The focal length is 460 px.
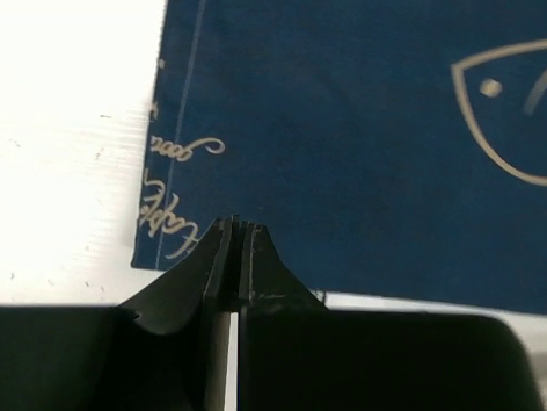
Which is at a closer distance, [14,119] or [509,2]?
[14,119]

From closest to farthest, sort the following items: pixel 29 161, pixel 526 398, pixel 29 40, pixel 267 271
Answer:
1. pixel 526 398
2. pixel 267 271
3. pixel 29 40
4. pixel 29 161

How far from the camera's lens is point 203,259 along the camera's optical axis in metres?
0.11

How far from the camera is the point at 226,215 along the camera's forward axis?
0.33 metres

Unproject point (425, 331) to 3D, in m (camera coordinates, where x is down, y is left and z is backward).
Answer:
(0.009, -0.011, -0.035)

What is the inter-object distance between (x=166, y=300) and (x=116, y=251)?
0.851ft

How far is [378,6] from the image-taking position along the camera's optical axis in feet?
0.97

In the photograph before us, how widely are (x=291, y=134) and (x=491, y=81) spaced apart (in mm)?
149

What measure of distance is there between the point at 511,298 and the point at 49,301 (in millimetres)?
371

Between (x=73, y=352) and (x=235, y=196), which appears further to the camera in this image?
(x=235, y=196)

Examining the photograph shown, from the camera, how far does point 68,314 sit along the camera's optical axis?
0.04 meters

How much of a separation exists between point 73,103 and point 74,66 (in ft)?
0.08

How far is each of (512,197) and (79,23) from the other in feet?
1.10

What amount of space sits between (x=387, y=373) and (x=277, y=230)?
0.30m

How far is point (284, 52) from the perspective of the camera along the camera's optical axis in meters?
0.29

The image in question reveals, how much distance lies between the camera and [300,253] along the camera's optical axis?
1.137 feet

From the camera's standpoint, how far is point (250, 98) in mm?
301

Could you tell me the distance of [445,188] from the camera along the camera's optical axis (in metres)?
0.35

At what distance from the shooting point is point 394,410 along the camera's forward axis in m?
0.03

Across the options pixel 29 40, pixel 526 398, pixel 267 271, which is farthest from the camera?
pixel 29 40

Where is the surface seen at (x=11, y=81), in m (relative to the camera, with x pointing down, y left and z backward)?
(-0.078, 0.166, -0.275)

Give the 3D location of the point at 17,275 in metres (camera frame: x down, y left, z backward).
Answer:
(0.050, 0.183, -0.321)
